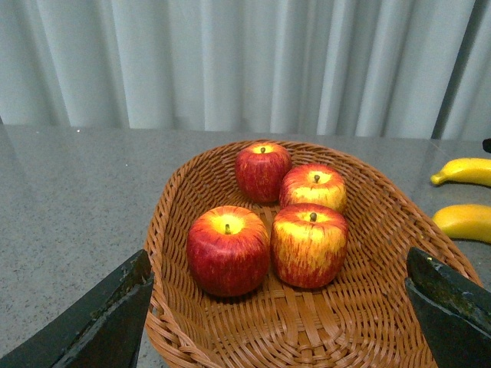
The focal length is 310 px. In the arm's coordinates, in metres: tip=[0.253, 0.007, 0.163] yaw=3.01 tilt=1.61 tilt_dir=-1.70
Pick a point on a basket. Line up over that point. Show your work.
Basket: pixel (377, 206)
Going straight down, the gripper lands: below the image
Offset right in the image ≈ 0.132 m
Offset up in the image ≈ 0.195 m
Image right, in the arm's axes = (cos(yaw), sin(yaw)) = (cos(3.01), sin(3.01)) = (-0.991, 0.131)
Image up, in the arm's axes = (-sin(yaw), cos(yaw)) = (-0.131, -0.991)
Move = offset right × image right + offset up × image up = 0.132 × (-0.991, 0.131) + 0.195 × (-0.131, -0.991) = (-0.156, -0.176) m
Target = tip + move = (0.253, 0.007) + (-0.156, -0.176) = (0.097, -0.169) m
Length of the move = √((-0.156)² + (-0.176)²) = 0.235 m
Lined up already (within 0.02 m)? 0.235 ≥ 0.02, so no
